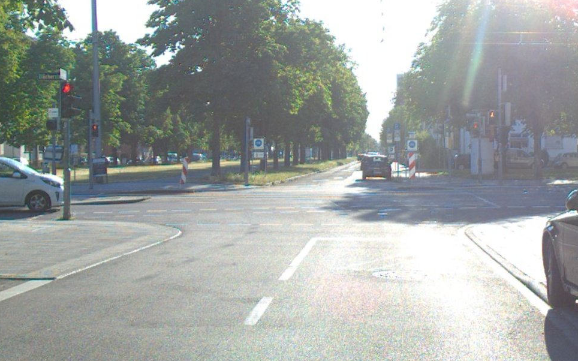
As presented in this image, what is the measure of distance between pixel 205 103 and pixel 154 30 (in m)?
5.01

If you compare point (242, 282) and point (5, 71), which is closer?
point (242, 282)

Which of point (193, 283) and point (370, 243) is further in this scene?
point (370, 243)

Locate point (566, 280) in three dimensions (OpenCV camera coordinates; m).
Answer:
(2.72, 0.95, 9.30)

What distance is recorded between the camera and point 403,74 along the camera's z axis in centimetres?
6944

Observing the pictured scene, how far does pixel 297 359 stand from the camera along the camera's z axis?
281 inches

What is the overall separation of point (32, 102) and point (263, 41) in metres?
34.5

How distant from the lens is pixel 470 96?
5178 cm

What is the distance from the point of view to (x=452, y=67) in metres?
51.0

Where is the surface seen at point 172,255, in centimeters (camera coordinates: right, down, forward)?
(-165, 103, 1421)

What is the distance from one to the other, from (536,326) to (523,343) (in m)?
0.88

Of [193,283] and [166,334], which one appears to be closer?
[166,334]

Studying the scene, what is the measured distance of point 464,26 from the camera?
5834cm

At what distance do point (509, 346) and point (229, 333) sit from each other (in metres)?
2.30

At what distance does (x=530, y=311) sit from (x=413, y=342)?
196 cm

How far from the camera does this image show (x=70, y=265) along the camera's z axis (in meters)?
12.6

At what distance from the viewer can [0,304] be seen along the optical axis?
9537 mm

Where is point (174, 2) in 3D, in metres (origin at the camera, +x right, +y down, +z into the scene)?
(-6.31, -9.45, 54.76)

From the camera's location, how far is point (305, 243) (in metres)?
16.6

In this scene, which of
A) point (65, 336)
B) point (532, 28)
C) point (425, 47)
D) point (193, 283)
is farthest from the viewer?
point (425, 47)

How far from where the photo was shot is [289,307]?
9.31 metres

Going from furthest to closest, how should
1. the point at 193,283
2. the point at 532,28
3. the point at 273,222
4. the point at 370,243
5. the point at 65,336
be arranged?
the point at 532,28, the point at 273,222, the point at 370,243, the point at 193,283, the point at 65,336

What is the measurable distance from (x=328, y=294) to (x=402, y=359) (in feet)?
9.99
